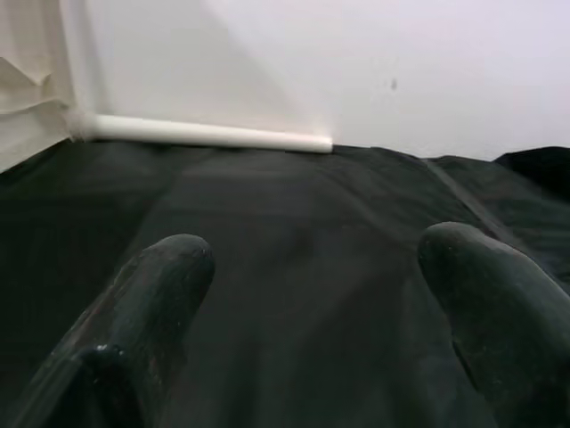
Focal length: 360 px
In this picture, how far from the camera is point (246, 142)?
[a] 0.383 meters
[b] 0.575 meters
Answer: [b] 0.575 meters
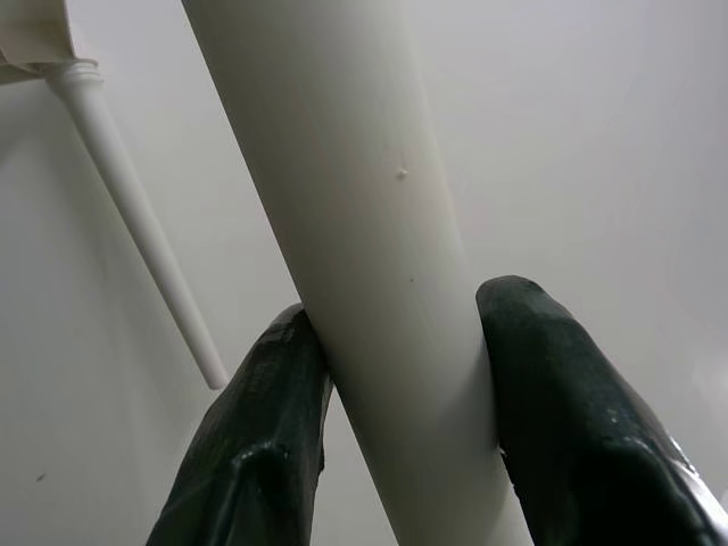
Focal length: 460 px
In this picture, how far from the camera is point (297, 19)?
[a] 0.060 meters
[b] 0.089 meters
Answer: [a] 0.060 meters
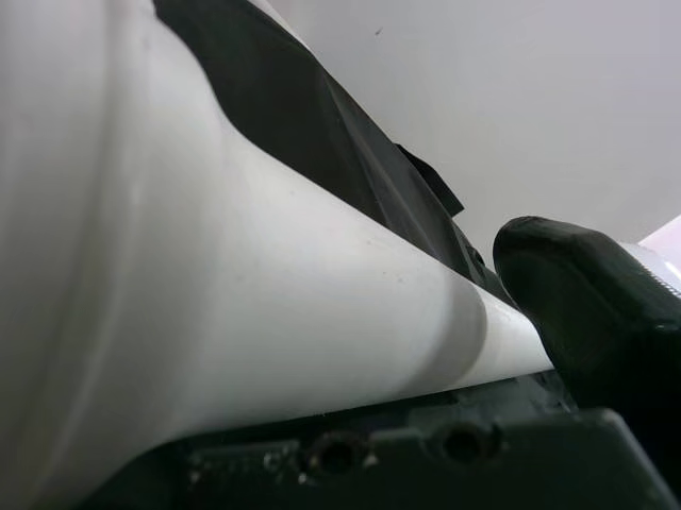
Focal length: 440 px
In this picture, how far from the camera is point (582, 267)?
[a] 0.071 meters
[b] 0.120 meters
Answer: [a] 0.071 meters
